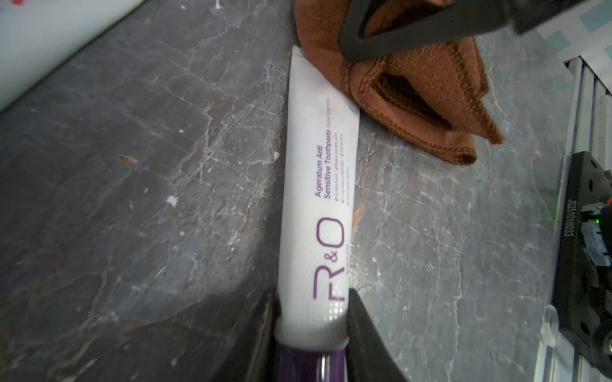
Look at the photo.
> quick q: pixel [83, 190] farther from cam than pixel [264, 72]? Write 1 for yes and 0 for no.
0
> Compare pixel [544, 212] with pixel [432, 153]: which one is closer to the camera?
pixel [432, 153]
> What depth does the camera see pixel [248, 302] at?
approximately 96 mm
